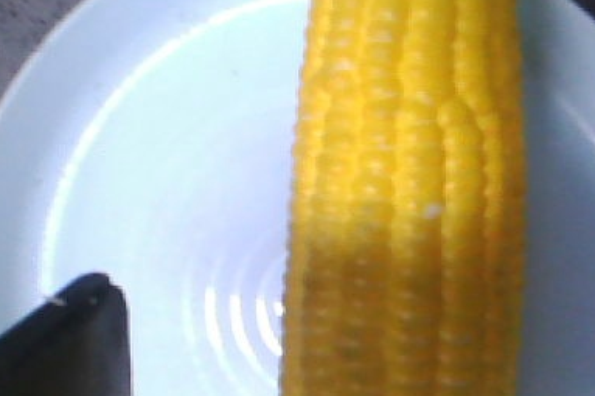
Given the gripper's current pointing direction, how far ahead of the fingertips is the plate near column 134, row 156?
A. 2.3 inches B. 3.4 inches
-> B
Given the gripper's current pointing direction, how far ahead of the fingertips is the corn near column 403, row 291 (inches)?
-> 0.3 inches
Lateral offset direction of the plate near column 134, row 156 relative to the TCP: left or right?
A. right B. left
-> B
